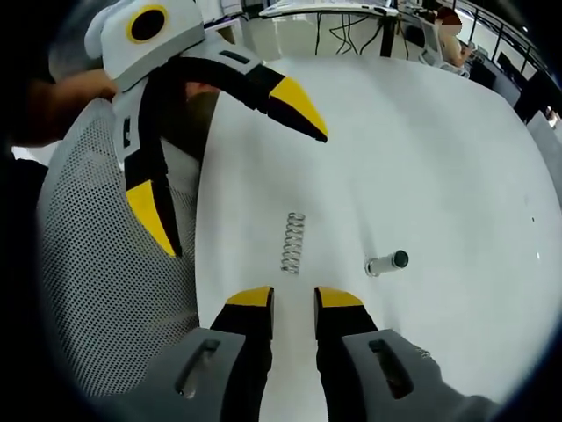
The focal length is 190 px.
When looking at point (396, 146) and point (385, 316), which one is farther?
point (396, 146)

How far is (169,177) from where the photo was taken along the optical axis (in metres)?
0.18

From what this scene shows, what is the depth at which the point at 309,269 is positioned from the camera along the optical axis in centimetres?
15.3

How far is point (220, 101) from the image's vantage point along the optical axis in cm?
28.0

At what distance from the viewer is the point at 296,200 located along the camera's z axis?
0.18 metres

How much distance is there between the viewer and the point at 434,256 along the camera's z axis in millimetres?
138

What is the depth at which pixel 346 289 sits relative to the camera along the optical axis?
5.58 inches

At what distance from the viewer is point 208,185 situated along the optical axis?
20.4 centimetres

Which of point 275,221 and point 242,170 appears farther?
point 242,170

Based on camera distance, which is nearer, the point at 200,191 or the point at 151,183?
the point at 151,183

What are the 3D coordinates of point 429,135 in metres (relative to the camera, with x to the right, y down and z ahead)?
(0.206, -0.102, 0.197)

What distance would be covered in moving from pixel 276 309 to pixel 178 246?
0.319ft

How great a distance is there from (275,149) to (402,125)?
0.18 metres

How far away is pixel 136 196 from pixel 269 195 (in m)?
0.13

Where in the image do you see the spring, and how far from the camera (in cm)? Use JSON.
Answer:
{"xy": [292, 242], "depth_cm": 16.5}

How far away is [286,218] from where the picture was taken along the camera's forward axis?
0.17 m

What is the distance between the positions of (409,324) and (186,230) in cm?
25.1

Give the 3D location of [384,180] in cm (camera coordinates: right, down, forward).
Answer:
(10.2, -2.7, 17.8)
